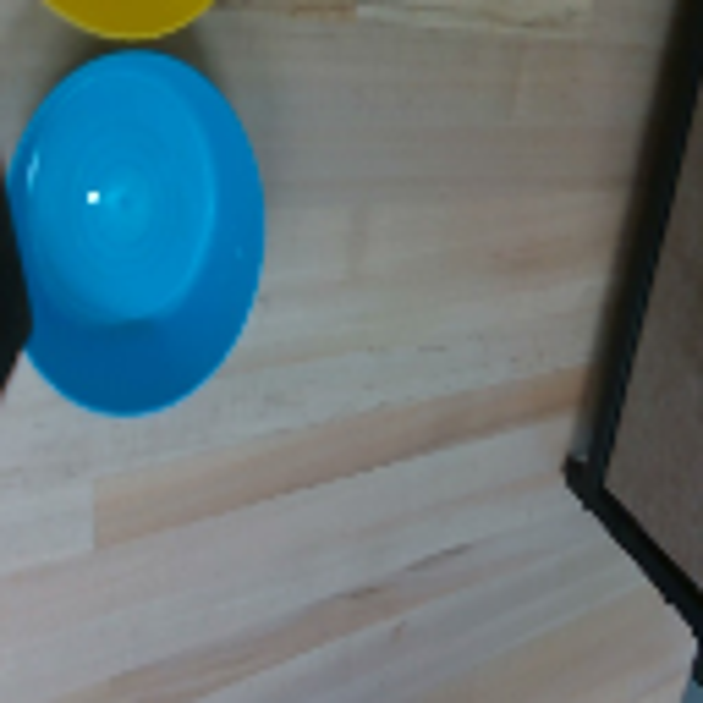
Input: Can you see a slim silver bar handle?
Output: Nope.
Input: Range to the spot at [458, 74]? Reply in plain English.
Output: It's about 16.2 inches away.
Input: How much farther from the camera is the spot at [183, 645] than the spot at [315, 134]? Reply in plain English.
Output: Around 2.3 inches, I think.
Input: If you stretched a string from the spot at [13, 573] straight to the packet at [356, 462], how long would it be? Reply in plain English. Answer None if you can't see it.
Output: None
Input: Check: the blue bowl at [134, 233] nearer than 20 inches to camera? Answer None if you can't see it.
Output: Yep.
